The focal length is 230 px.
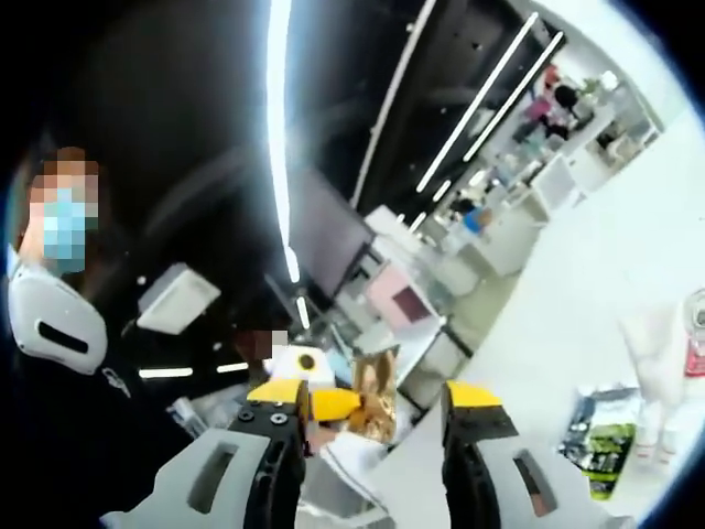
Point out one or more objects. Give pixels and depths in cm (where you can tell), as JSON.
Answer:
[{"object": "person", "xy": [68, 435]}, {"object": "tube", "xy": [659, 351]}, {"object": "amber sachet", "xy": [376, 401], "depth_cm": 13.4}, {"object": "green-black packet", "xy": [600, 441]}]

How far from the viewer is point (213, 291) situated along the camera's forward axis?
8.332 feet

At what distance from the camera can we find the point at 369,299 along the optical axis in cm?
95.3

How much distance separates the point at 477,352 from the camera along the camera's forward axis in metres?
0.596

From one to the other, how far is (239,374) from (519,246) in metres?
6.352

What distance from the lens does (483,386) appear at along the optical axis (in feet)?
1.455

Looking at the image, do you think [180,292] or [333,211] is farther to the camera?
[180,292]

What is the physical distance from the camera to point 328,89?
6.338 feet

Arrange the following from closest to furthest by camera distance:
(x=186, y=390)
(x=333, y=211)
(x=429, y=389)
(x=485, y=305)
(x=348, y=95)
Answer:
(x=333, y=211) < (x=429, y=389) < (x=348, y=95) < (x=485, y=305) < (x=186, y=390)

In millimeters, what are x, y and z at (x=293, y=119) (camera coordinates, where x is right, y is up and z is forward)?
(-781, 1665, 1994)

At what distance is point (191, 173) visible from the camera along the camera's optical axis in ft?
5.141

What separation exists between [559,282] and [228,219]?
9.752 feet

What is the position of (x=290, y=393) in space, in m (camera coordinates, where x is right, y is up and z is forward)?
(-0.033, -0.051, 0.089)

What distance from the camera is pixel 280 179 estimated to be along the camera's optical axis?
6.731 feet

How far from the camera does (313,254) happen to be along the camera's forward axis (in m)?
0.893

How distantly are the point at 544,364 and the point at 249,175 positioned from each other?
9.017ft

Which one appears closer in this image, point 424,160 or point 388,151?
point 388,151

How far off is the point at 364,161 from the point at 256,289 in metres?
2.914
